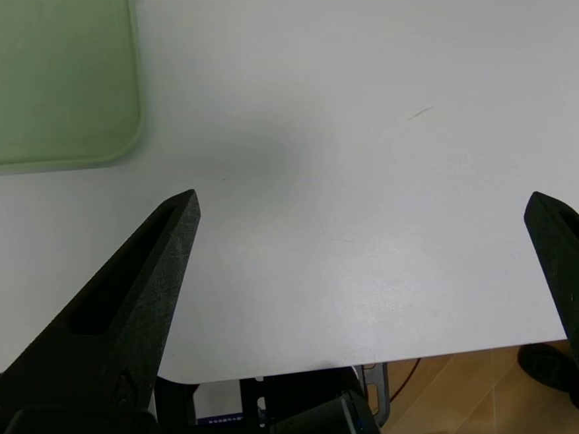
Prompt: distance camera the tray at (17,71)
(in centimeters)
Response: 31.1 centimeters

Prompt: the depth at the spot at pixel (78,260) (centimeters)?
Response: 31.8 centimeters

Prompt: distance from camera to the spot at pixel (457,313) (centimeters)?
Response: 32.8 centimeters

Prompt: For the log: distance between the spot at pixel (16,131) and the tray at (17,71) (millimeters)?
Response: 41 millimeters

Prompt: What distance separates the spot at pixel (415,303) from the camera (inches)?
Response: 12.9 inches

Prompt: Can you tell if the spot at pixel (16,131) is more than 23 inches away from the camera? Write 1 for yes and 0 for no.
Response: 0

